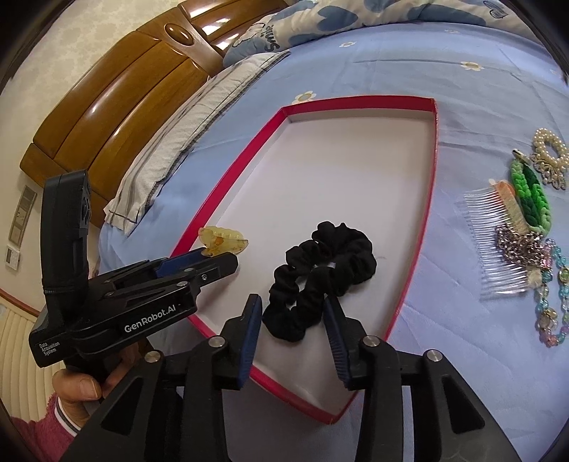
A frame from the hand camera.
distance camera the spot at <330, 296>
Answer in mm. Depth: 119mm.
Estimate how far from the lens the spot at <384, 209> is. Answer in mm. I'd say 157mm.
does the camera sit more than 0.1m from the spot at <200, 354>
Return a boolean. false
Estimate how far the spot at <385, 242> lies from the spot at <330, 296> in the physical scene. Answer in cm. approx 6.1cm
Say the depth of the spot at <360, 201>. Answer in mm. 172mm, roughly.
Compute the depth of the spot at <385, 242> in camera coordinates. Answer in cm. 14.5cm, roughly.
